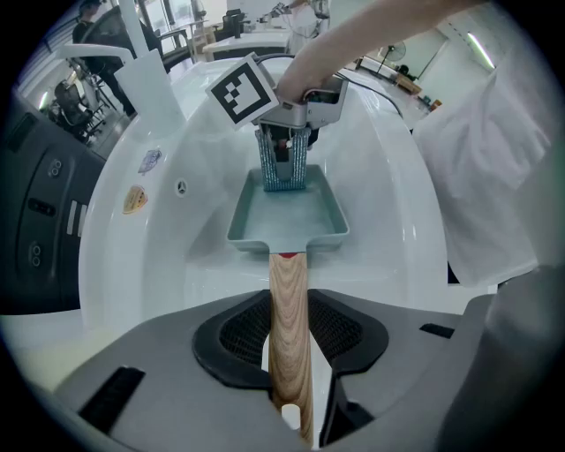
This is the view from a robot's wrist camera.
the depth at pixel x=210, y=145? About 19.7 cm.
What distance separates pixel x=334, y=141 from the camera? About 27.5 cm.
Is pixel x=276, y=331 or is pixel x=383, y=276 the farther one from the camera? Pixel x=383, y=276.
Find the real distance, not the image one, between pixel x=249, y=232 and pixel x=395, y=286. About 23.0 cm.
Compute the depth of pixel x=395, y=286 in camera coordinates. About 13.8 cm.
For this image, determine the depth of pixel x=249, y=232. About 21.5 cm.
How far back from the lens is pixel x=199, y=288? About 14.4 cm.
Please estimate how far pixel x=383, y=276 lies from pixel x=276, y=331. About 14.8 cm.
